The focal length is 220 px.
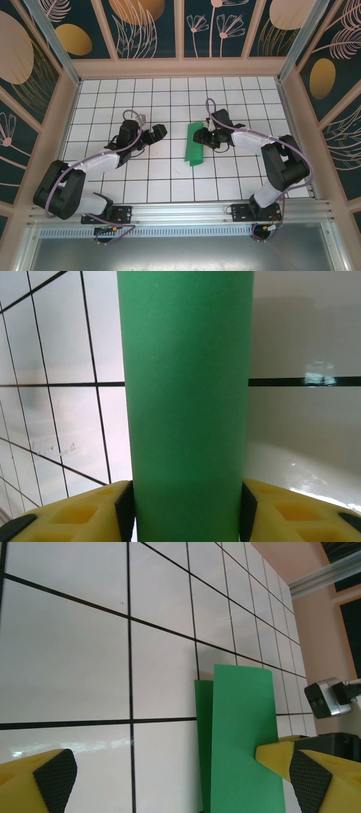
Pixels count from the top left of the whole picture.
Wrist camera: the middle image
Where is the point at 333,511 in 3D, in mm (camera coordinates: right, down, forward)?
(44, 29, 63)

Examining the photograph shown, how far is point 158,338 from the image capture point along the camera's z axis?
2.41 inches

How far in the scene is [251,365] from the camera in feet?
0.369

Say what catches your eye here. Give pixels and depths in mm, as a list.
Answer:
- sheet (186,384): 63 mm

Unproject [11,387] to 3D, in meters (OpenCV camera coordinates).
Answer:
(-0.255, -0.032, 0.333)

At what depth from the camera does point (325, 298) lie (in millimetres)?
89

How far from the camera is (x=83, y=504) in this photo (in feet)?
0.232

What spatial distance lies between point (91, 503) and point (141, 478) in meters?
0.017

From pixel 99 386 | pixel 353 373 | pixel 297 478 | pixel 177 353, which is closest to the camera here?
pixel 177 353

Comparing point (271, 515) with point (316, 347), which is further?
point (316, 347)

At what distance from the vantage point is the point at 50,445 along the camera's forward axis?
0.937ft

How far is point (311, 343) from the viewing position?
95 millimetres

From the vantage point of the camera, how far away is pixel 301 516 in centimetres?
7.0

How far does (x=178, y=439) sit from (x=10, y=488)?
554 millimetres

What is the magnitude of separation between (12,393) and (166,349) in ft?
1.236

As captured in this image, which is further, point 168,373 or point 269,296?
point 269,296

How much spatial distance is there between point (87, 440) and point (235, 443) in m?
0.191

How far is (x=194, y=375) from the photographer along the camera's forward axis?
6.2cm
